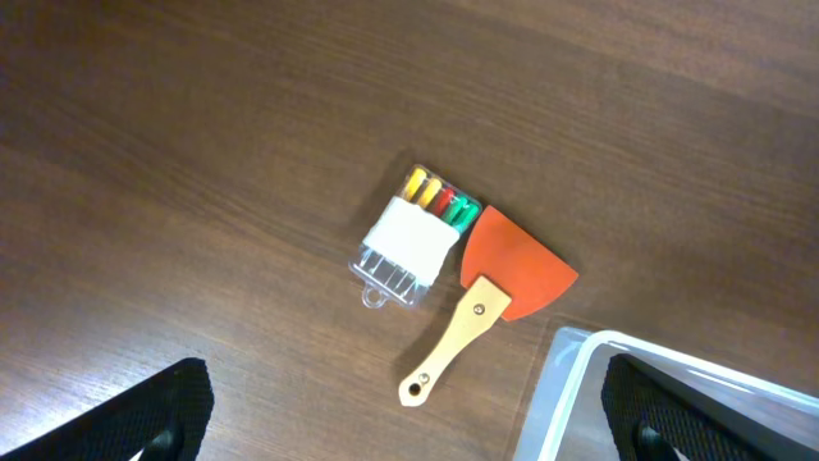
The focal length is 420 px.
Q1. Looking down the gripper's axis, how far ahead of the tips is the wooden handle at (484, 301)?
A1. 23 cm

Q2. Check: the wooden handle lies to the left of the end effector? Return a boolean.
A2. False

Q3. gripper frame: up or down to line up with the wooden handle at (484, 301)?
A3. Down

